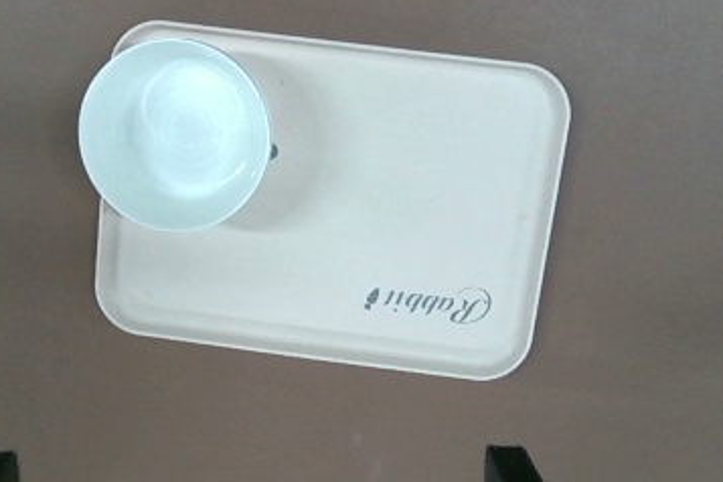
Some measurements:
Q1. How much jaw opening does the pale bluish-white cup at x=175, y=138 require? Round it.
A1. Approx. 12 cm

